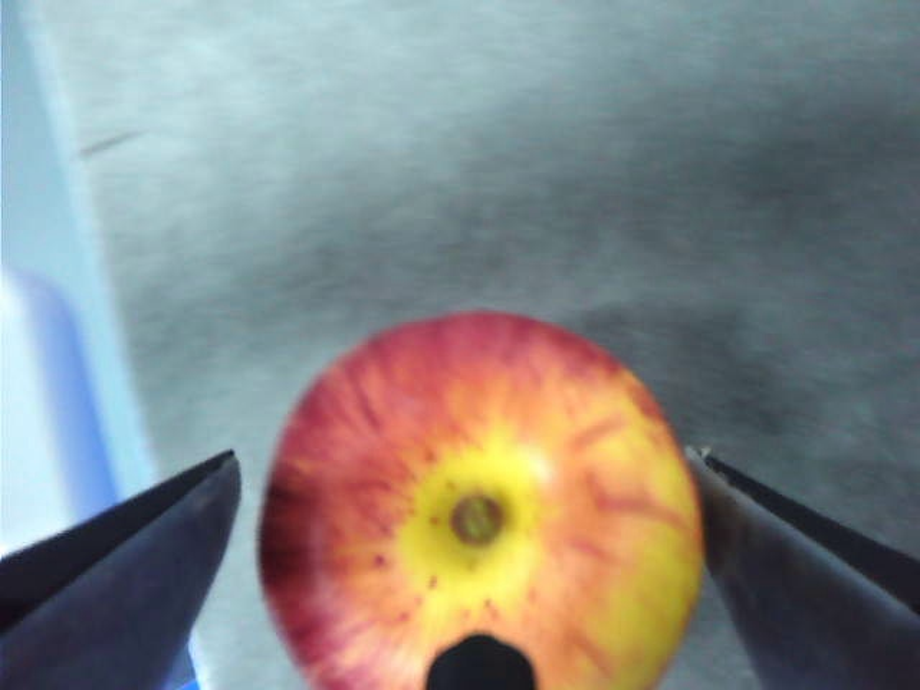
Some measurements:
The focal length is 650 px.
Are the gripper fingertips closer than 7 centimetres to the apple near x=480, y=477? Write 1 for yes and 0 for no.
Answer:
1
